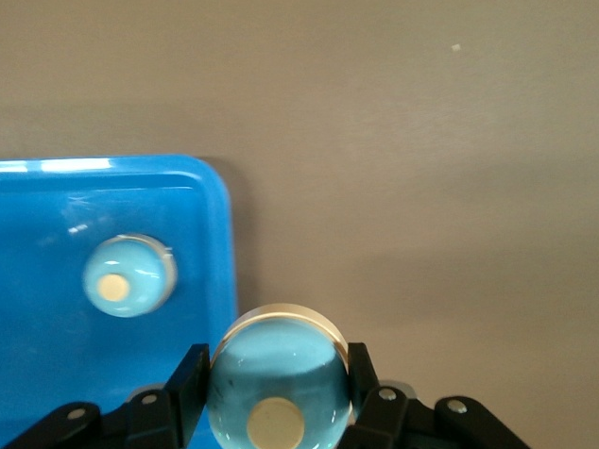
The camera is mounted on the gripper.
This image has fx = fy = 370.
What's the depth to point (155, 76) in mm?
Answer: 280 millimetres.
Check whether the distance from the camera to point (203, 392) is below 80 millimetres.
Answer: No.
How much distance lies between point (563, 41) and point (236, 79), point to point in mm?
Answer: 268 millimetres.
